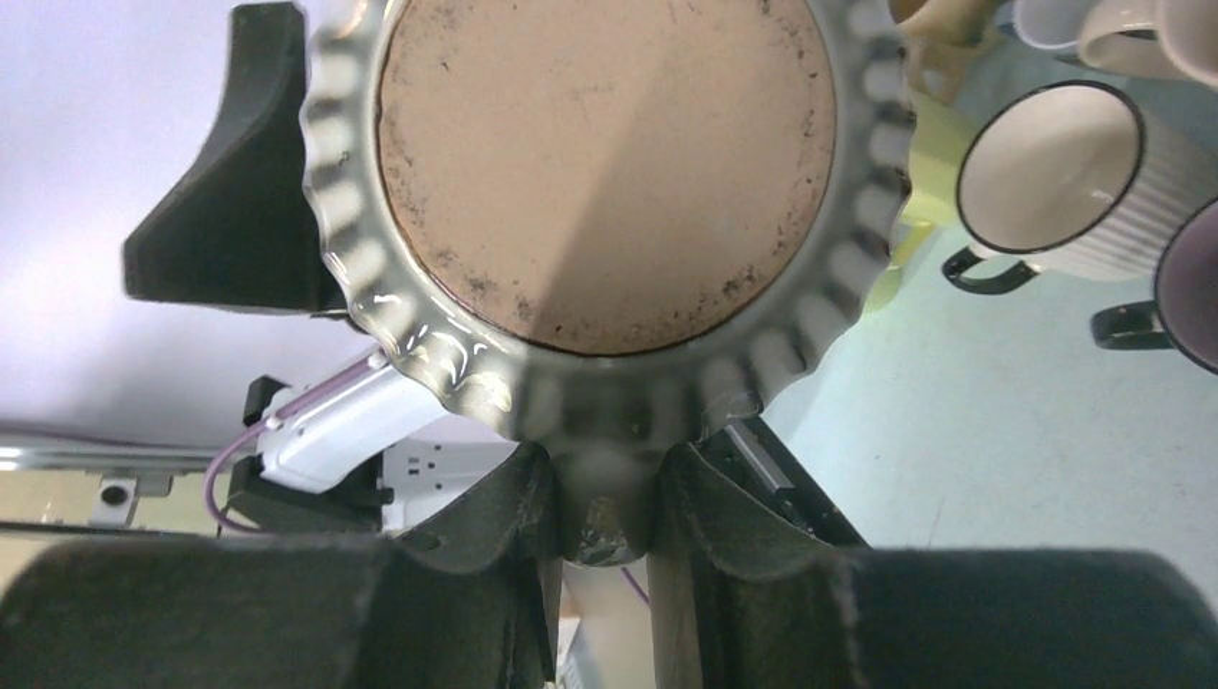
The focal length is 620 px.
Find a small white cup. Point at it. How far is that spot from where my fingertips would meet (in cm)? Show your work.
Where the fingertips would meet: at (607, 415), depth ~ 14.9 cm
Small white cup: at (1085, 183), depth ~ 31.6 cm
Forward = object depth - fingertip depth = 31.6 - 14.9 = 16.7 cm
Right of the fingertips ~ 24.5 cm
Down from the fingertips ~ -10.0 cm
Distance = sqrt(forward**2 + right**2 + down**2) = sqrt(16.7**2 + 24.5**2 + (-10.0)**2) = 31.3 cm
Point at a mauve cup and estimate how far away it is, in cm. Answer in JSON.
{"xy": [1174, 322], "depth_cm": 26.8}
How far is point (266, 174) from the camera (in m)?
0.168
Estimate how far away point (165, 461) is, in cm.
72.3
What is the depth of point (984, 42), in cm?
41.5
